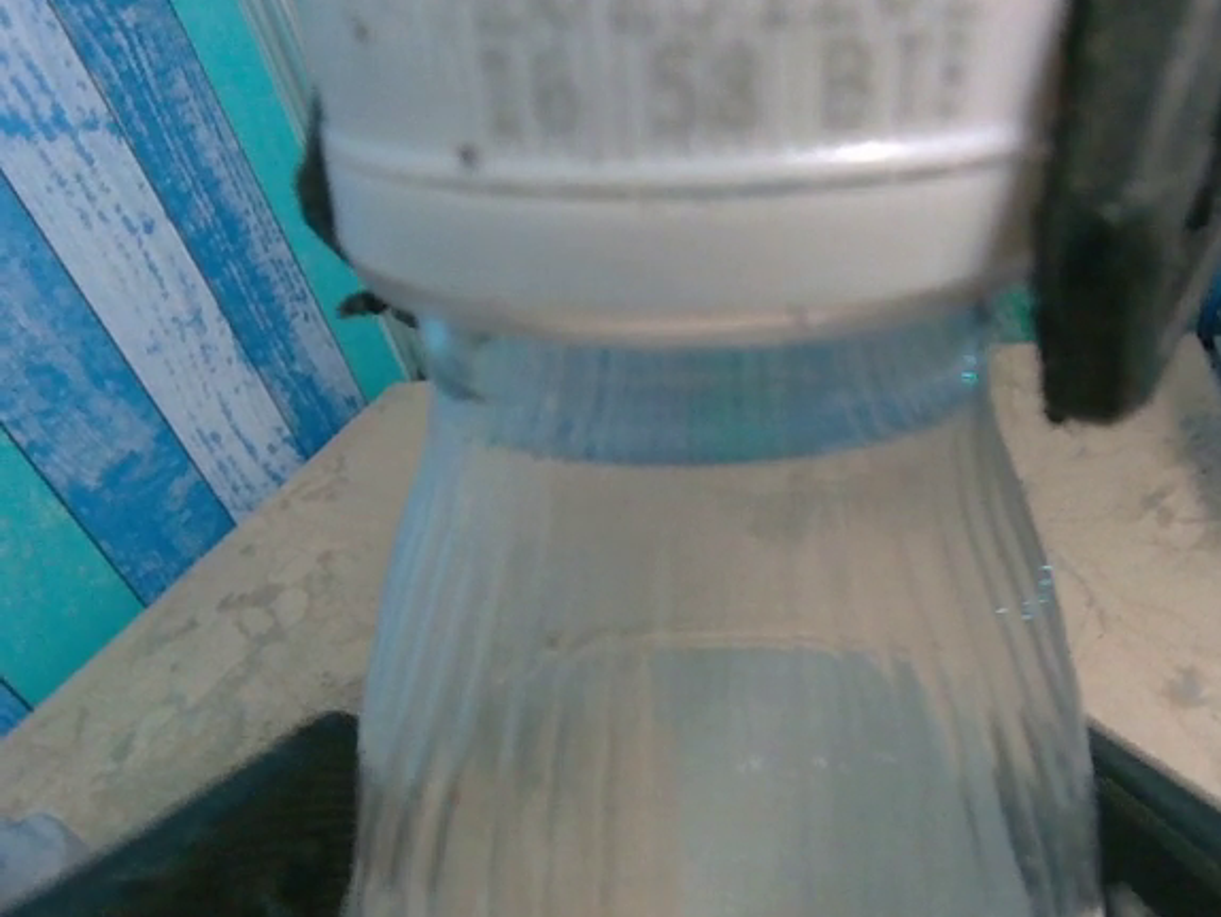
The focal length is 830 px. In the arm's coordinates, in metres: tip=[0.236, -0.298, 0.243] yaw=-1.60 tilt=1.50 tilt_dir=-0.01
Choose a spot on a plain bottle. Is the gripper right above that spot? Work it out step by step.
Plain bottle: pixel (724, 656)
Going straight down, the gripper lands: below the image
Error right in the image ≈ 0.009 m
Error up in the image ≈ -0.013 m, after correcting for the viewing angle (in raw pixels, the point is above the landing spot)
Image right, in the arm's axes = (cos(yaw), sin(yaw)) = (cos(-1.60), sin(-1.60)) = (-0.029, -1.000)
Image up, in the arm's axes = (-sin(yaw), cos(yaw)) = (1.000, -0.029)
Move = error right × image right + error up × image up = 0.009 × (-0.029, -1.000) + (-0.013) × (1.000, -0.029) = (-0.013, -0.009) m
Goal = tip + move = (0.236, -0.298) + (-0.013, -0.009) = (0.223, -0.307) m
Length of the move = √((-0.013)² + (-0.009)²) = 0.016 m
Lined up (within 0.02 m)? 0.016 < 0.02, so yes
